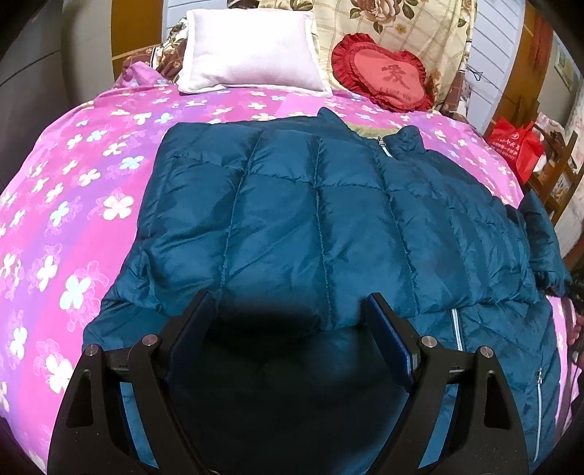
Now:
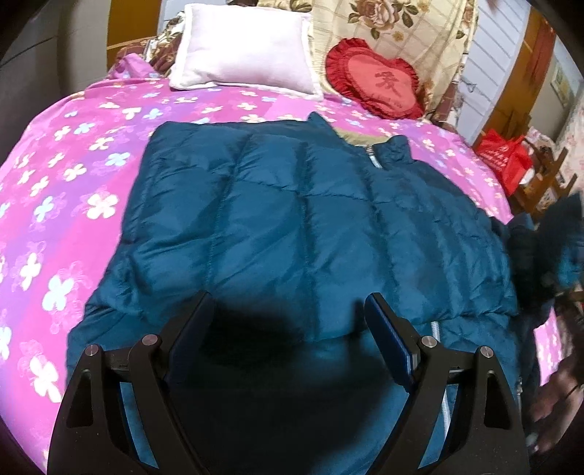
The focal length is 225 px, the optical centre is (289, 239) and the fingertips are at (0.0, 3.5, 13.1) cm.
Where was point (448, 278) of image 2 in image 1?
[466, 264]
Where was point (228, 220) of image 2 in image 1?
[242, 212]
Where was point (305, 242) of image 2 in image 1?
[320, 231]
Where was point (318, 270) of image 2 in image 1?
[334, 258]
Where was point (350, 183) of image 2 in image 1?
[363, 173]
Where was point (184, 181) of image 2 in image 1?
[197, 177]
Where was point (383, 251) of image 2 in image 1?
[398, 237]
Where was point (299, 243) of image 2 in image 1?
[315, 232]
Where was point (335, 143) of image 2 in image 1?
[347, 135]
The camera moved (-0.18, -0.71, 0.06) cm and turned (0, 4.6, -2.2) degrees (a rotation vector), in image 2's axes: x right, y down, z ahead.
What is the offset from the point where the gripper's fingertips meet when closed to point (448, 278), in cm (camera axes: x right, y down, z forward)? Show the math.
In image 1: (466, 264)
Lens distortion: too large to triangulate
Depth ≈ 15.3 cm
Right of the camera ≈ 13.4 cm
Down from the camera ≈ 3.3 cm
Offset = (right, down, depth) - fingertips = (13.4, 3.3, 15.3) - (0.0, 3.5, 13.1) = (13.4, -0.2, 2.2) cm
Would closing now pinch that exact spot? no
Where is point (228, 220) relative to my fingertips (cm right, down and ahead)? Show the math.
In image 1: (242, 212)
Lens distortion: small
Without the rotation = (242, 212) rotated by (0, -4.6, 2.2) degrees = (224, 209)
Disparity in y = 209 - 220 = -11 px
Pixels from centre = 209 - 239 = -30 px
Depth = (focal length · move down - pixels from centre · move ahead) / disparity = (225 · (-0.71) - (-30) · 0.06) / (-11) = (-159.75 - (-1.8)) / (-11) = -157.95 / (-11) = 14.4 cm
Right of the camera = (x - centre x) · depth / focal length = (228 - 289) · 14.4 / 225 = -3.9 cm
Down from the camera = (y - centre y) · depth / focal length = (220 - 239) · 14.4 / 225 = -1.2 cm
Offset = (right, down, depth) - fingertips = (-3.9, -1.2, 14.4) - (0.0, 3.5, 13.1) = (-3.9, -4.7, 1.3) cm
Would closing now pinch that exact spot? no
